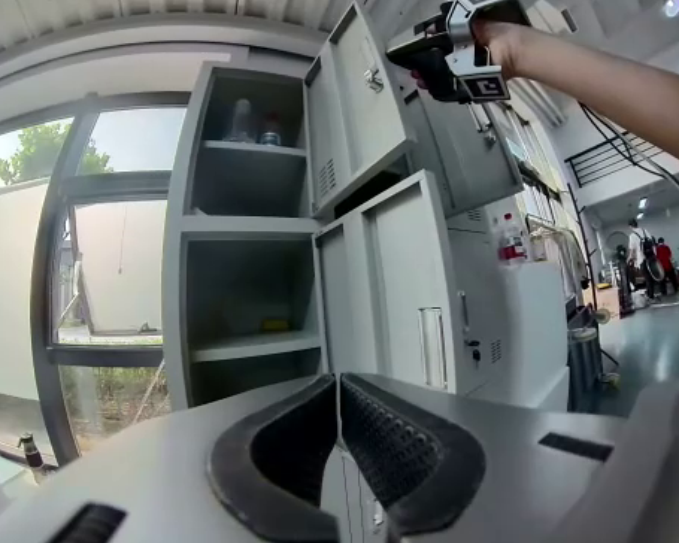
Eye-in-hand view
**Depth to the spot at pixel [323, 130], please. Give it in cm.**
43.3

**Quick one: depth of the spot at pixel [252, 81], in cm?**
45.4

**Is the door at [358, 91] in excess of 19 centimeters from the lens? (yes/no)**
yes

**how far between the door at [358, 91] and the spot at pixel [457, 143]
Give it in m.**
0.287

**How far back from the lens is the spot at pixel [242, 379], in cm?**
64.9

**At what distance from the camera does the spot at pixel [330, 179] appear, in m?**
0.406

